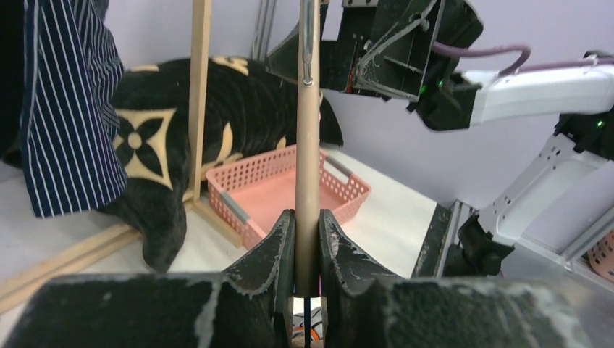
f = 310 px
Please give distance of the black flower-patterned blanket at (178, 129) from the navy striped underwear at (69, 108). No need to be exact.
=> Close to 252 mm.
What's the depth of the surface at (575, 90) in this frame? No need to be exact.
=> That's 381 mm.
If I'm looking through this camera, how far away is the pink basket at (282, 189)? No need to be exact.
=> Around 732 mm.
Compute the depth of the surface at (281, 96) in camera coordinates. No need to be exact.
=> It's about 744 mm away.
